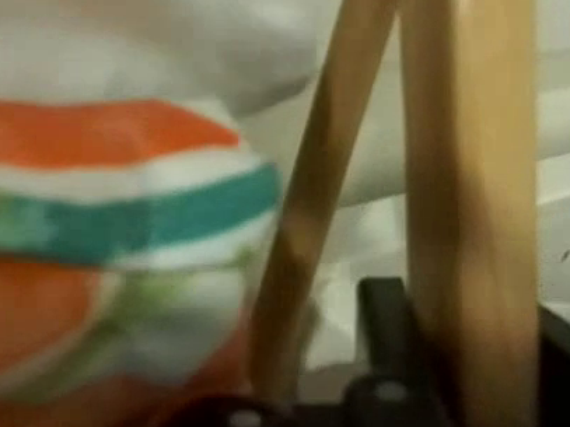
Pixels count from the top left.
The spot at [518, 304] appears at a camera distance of 0.130 m.
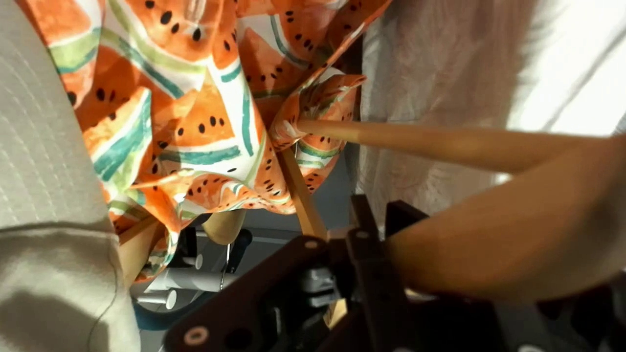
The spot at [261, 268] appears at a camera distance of 0.107 m.
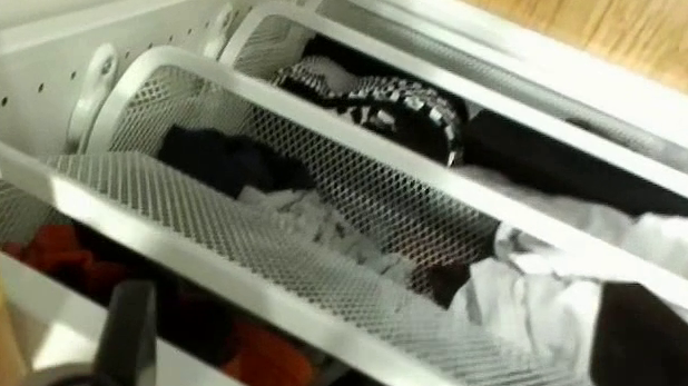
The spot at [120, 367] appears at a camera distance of 0.122 m.
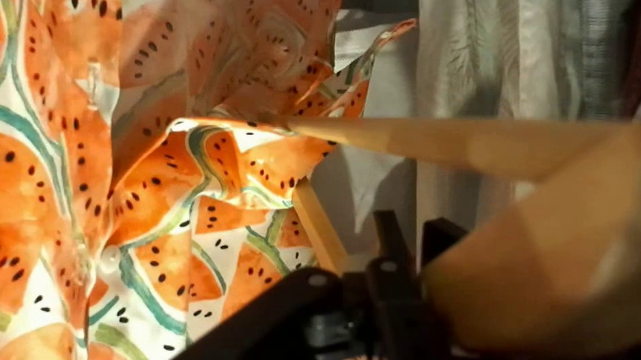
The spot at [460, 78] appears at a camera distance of 0.380 m.
